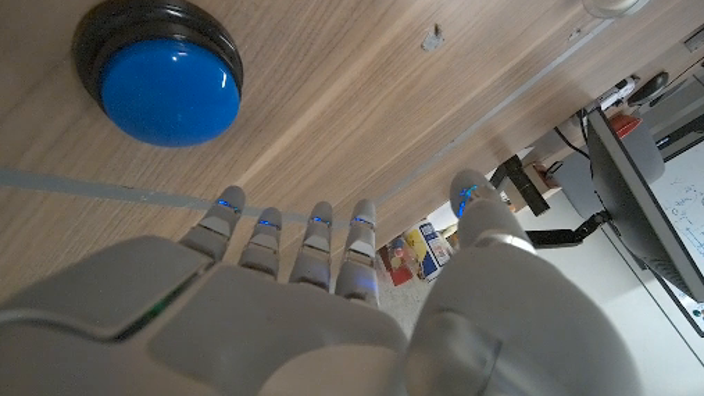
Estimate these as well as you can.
distance camera to the blue button at (161,68) = 0.178 metres
the spot at (81,109) or the spot at (163,150) farther away = the spot at (163,150)
the spot at (59,207)-to-spot at (665,17) depth gap = 0.154 metres
viewer distance to the spot at (658,120) = 1.480 metres
more distant of the spot at (225,57) / the spot at (38,220) = the spot at (38,220)
the spot at (658,120) to the spot at (163,150) straight line = 2.127 metres
measured distance the blue button at (161,68) to the spot at (225,57) = 0.036 metres
